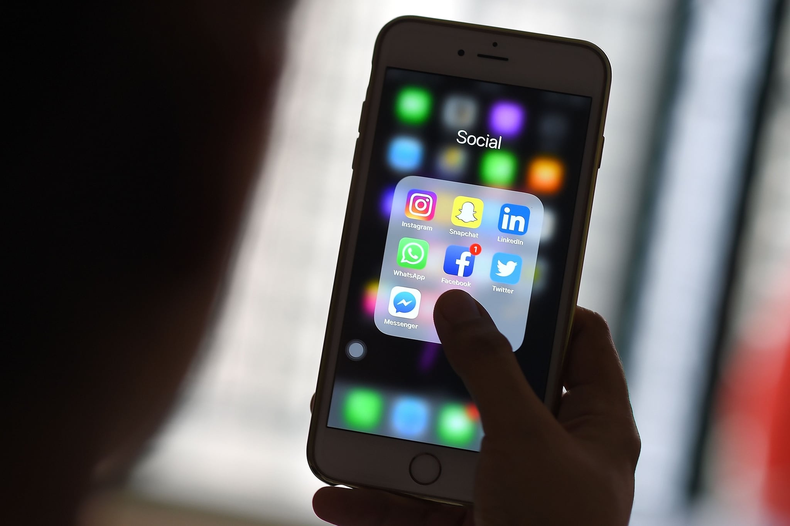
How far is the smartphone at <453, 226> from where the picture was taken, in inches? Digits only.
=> 8.6
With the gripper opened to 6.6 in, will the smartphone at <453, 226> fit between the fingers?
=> Yes
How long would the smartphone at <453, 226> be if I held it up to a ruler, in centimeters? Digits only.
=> 15.9
